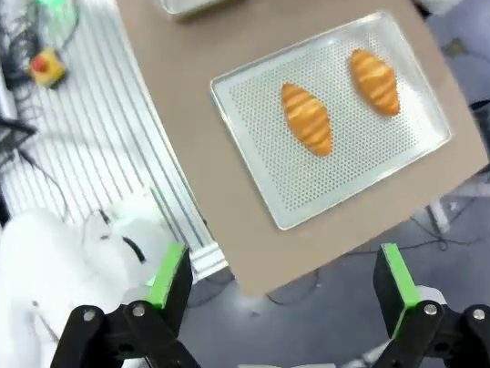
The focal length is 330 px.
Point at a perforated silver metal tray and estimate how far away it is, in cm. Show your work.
Location: (300, 183)
Edges: (297, 44), (368, 186)
Size in the image = √((368 - 297)² + (186 - 44)²) = 159 px
Real size ≈ 30.8 cm
Depth = focal length × real size / size in the image = 330 × 30.8 / 159 = 63.9 cm
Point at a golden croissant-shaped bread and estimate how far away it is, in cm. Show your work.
Location: (306, 115)
Edges: (296, 85), (319, 155)
Size in the image = √((319 - 296)² + (155 - 85)²) = 74 px
Real size ≈ 13.1 cm
Depth = focal length × real size / size in the image = 330 × 13.1 / 74 = 58.4 cm
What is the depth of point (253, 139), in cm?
59.9
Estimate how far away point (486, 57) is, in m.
1.673
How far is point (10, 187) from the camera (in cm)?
65.8
